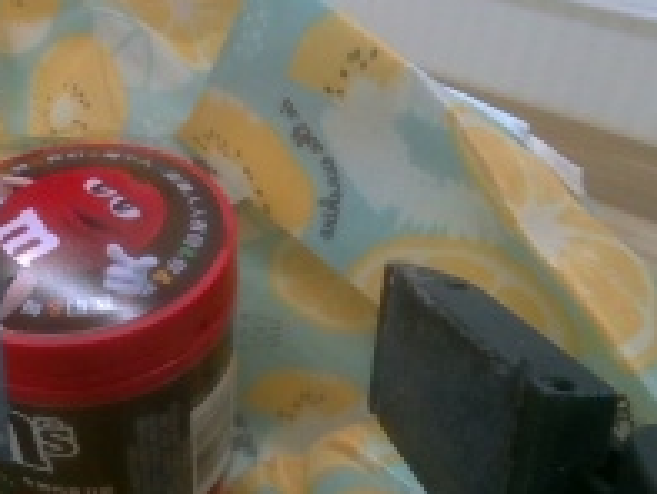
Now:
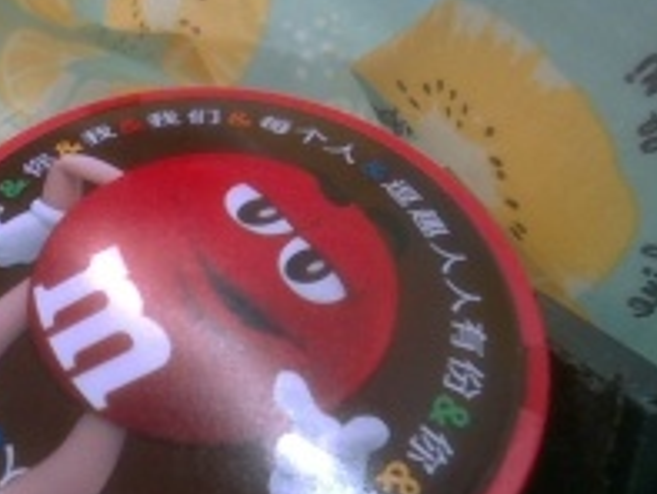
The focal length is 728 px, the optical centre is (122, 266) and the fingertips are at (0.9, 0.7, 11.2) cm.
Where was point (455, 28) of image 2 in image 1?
[211, 102]
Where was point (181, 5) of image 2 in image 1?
[74, 112]
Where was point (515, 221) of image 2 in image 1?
[263, 202]
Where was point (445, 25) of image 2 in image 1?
[207, 101]
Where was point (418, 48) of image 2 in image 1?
[199, 117]
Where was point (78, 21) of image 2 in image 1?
[9, 136]
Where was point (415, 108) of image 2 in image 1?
[205, 150]
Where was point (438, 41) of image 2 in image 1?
[206, 111]
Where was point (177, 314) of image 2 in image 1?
[61, 229]
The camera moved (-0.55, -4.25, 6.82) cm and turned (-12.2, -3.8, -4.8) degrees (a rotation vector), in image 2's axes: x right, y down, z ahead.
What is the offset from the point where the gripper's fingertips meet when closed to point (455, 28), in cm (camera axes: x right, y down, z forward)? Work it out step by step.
Match in image 1: (211, 102)
Lens distortion: small
Without the rotation = (211, 102) rotated by (12.2, 3.8, 4.8) degrees = (291, -64)
Disparity in x = 291 - 455 = -164 px
Pixels from centre = 291 - 122 = 169 px
Depth = (focal length · move right - pixels from centre · move ahead) / disparity = (728 · (-0.55) - 169 · 6.82) / (-164) = (-400.4 - 1152.58) / (-164) = -1552.98 / (-164) = 9.5 cm
Right of the camera = (x - centre x) · depth / focal length = (455 - 122) · 9.5 / 728 = 4.3 cm
Down from the camera = (y - centre y) · depth / focal length = (28 - 266) · 9.5 / 728 = -3.1 cm
Offset = (right, down, depth) - fingertips = (4.3, -3.1, 9.5) - (0.9, 0.7, 11.2) = (3.4, -3.8, -1.7) cm
If I closed now, would that point be between the fingertips? no
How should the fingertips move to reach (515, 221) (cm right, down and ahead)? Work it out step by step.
Match in image 1: (263, 202)
Lens distortion: small
Without the rotation = (263, 202) rotated by (12.2, 3.8, 4.8) degrees = (333, 53)
Disparity in x = 333 - 515 = -182 px
Pixels from centre = 333 - 122 = 211 px
Depth = (focal length · move right - pixels from centre · move ahead) / disparity = (728 · (-0.55) - 211 · 6.82) / (-182) = (-400.4 - 1439.02) / (-182) = -1839.42 / (-182) = 10.1 cm
Right of the camera = (x - centre x) · depth / focal length = (515 - 122) · 10.1 / 728 = 5.5 cm
Down from the camera = (y - centre y) · depth / focal length = (221 - 266) · 10.1 / 728 = -0.6 cm
Offset = (right, down, depth) - fingertips = (5.5, -0.6, 10.1) - (0.9, 0.7, 11.2) = (4.6, -1.3, -1.1) cm
If I closed now, would that point be between the fingertips? maybe
